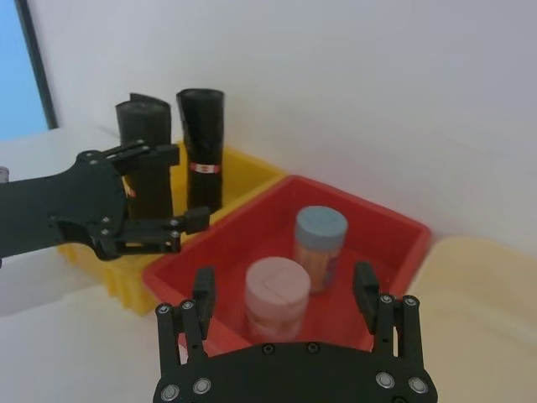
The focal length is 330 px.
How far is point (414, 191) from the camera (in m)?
0.342
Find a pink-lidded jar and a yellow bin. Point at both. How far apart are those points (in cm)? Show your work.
Pink-lidded jar: at (278, 283), depth ≈ 24.4 cm
Yellow bin: at (248, 175), depth ≈ 44.5 cm
Difference in the image plane ≈ 10.0 cm
Depth difference = 44.5 − 24.4 = 20.1 cm
Straight-line distance = √(difference in the image plane² + depth difference²) = √(10.0² + 20.1²) = 22.5 cm
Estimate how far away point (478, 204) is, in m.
0.306
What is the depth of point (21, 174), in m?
0.509
